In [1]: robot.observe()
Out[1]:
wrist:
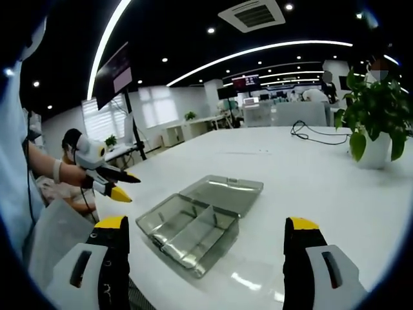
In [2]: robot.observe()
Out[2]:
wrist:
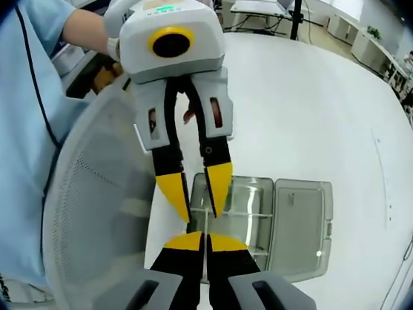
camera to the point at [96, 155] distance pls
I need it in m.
0.21 meters
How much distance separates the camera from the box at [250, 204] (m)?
0.24 meters
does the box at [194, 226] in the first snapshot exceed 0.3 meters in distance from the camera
no
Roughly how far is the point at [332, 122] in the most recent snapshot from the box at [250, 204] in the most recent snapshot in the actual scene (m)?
0.29 meters
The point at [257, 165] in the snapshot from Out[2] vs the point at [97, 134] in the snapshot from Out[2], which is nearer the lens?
the point at [97, 134] in the snapshot from Out[2]
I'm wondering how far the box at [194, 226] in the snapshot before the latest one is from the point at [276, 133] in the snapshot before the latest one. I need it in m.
0.78 meters
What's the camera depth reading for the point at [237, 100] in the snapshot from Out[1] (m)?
3.83 meters
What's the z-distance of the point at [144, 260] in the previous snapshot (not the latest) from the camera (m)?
0.17 meters
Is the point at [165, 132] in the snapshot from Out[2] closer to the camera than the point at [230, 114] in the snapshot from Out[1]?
yes
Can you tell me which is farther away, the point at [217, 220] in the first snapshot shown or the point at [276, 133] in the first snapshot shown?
the point at [276, 133] in the first snapshot shown
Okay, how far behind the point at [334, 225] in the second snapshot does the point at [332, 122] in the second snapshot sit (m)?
0.09 meters
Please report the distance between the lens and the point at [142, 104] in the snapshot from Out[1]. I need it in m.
4.43 meters
